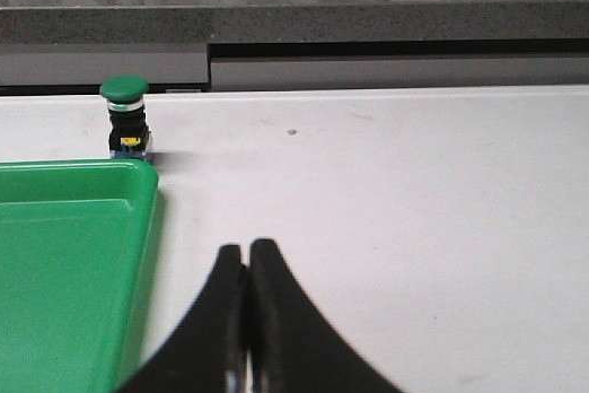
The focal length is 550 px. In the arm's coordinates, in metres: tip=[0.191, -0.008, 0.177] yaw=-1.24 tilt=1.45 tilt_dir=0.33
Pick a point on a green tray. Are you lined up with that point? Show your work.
Green tray: at (15, 259)
Going straight down, the gripper lands: below the image
Error right in the image ≈ -0.161 m
Error up in the image ≈ 0.202 m
Image right, in the arm's axes = (cos(yaw), sin(yaw)) = (cos(-1.24), sin(-1.24)) = (0.325, -0.946)
Image up, in the arm's axes = (-sin(yaw), cos(yaw)) = (0.946, 0.325)
Move = error right · image right + error up · image up = -0.161 · (0.325, -0.946) + 0.202 · (0.946, 0.325) = (0.139, 0.218) m
New position = tip + move = (0.191, -0.008) + (0.139, 0.218) = (0.330, 0.210) m
Distance to move = √(0.139² + 0.218²) = 0.259 m
Lined up (within 0.02 m)? 0.259 ≥ 0.02, so no
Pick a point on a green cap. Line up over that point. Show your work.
Green cap: at (120, 89)
Going straight down, the gripper lands: below the image
Error right in the image ≈ -0.103 m
Error up in the image ≈ 0.307 m
Image right, in the arm's axes = (cos(yaw), sin(yaw)) = (cos(-1.24), sin(-1.24)) = (0.325, -0.946)
Image up, in the arm's axes = (-sin(yaw), cos(yaw)) = (0.946, 0.325)
Move = error right · image right + error up · image up = -0.103 · (0.325, -0.946) + 0.307 · (0.946, 0.325) = (0.257, 0.197) m
New position = tip + move = (0.191, -0.008) + (0.257, 0.197) = (0.448, 0.189) m
Distance to move = √(0.257² + 0.197²) = 0.324 m
Lined up to begin with (within 0.02 m)? 0.324 ≥ 0.02, so no
